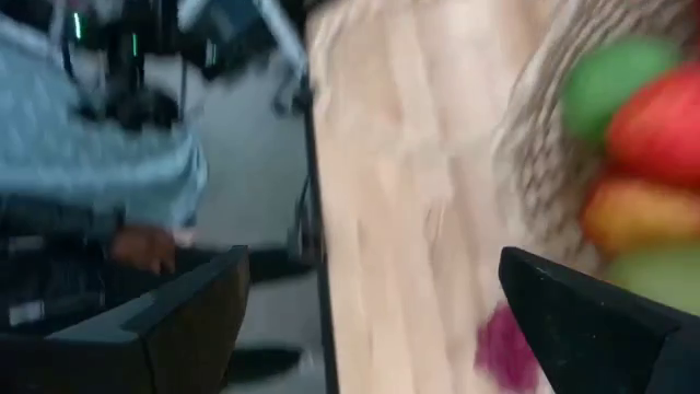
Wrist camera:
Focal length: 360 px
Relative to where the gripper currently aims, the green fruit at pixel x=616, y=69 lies 8 in to the right and 2 in up.
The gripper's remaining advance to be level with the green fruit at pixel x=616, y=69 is 8 in.
